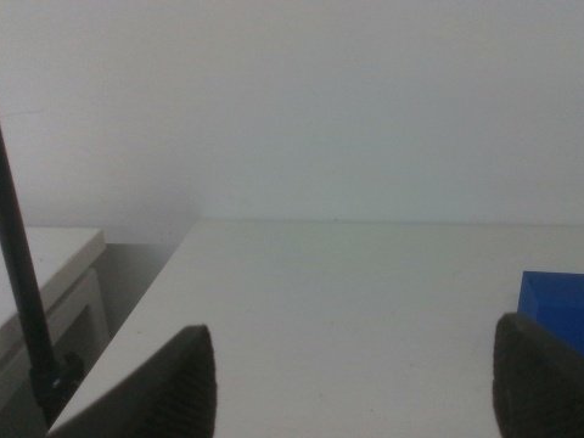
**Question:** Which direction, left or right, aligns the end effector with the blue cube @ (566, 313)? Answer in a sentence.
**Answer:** To grasp the blue cube @ (566, 313), the jaws have to slide right.

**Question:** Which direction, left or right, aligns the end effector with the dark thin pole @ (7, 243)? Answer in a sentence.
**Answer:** To grasp the dark thin pole @ (7, 243), the jaws have to slide left.

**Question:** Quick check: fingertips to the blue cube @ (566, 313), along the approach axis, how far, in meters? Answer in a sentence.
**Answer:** Counting only the direction the gripper points, the blue cube @ (566, 313) is ahead of the jaw tips by 0.234 m.

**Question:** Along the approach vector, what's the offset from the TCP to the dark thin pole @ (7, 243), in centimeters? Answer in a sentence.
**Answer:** Projected onto the approach axis, the distance from the fingertips to the dark thin pole @ (7, 243) comes to 31.4 cm.

